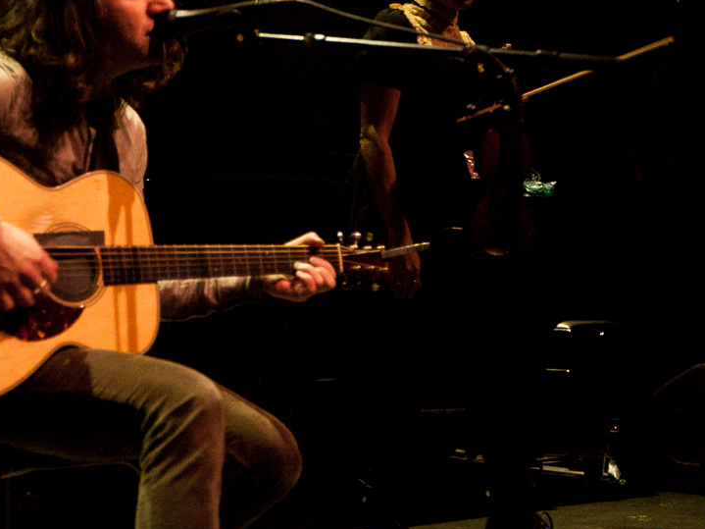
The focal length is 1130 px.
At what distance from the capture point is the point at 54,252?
225cm

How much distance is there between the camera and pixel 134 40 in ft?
8.27

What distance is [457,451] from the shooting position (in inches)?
227

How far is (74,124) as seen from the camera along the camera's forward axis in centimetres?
246

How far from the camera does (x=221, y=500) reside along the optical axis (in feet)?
7.74

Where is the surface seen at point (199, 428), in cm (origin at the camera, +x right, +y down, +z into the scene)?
(-28, 30, 205)

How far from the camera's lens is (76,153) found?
2.45m

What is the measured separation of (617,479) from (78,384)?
13.5 ft

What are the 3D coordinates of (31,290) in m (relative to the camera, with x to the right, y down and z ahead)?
(-0.61, 0.05, 2.14)

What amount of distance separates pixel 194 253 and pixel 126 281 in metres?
0.17

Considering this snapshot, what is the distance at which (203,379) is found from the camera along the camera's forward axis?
7.01 feet

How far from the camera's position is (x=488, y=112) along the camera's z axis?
2573mm

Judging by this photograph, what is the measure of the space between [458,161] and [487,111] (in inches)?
52.0

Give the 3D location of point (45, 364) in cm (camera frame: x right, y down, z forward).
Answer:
(-59, 19, 215)

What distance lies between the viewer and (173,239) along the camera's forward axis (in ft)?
16.5
